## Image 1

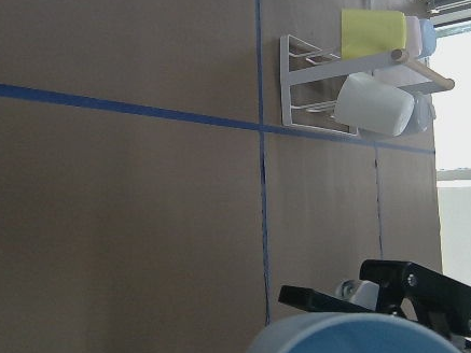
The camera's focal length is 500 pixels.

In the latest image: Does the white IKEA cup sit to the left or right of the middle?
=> Right
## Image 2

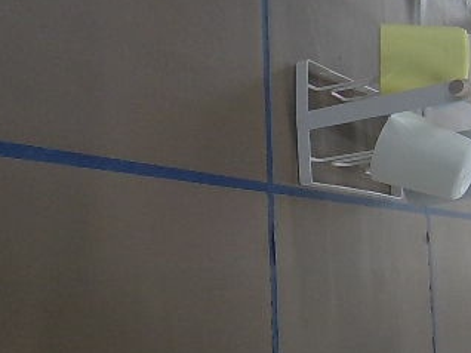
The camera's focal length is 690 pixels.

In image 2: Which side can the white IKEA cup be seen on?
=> Right
